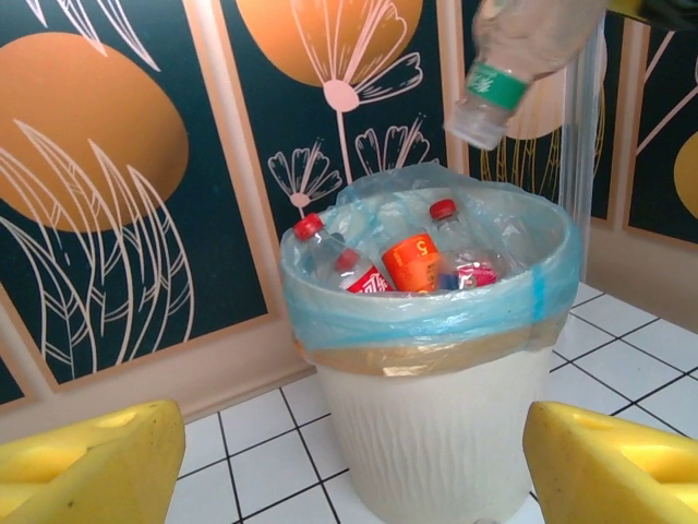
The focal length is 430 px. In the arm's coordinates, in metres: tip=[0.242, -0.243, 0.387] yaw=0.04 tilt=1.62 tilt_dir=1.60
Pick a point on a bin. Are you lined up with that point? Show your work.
Bin: pixel (436, 426)
Going straight down, the gripper lands: below the image
Gap right in the image ≈ 0.043 m
Gap up in the image ≈ 0.196 m
Image right, in the arm's axes = (cos(yaw), sin(yaw)) = (cos(0.04), sin(0.04)) = (0.999, 0.040)
Image up, in the arm's axes = (-sin(yaw), cos(yaw)) = (-0.040, 0.999)
Move = gap right × image right + gap up × image up = 0.043 × (0.999, 0.040) + 0.196 × (-0.040, 0.999) = (0.035, 0.198) m
Goal = tip + move = (0.242, -0.243) + (0.035, 0.198) = (0.277, -0.045) m
Distance to move = √(0.035² + 0.198²) = 0.201 m
Lined up (within 0.02 m)? 0.201 ≥ 0.02, so no
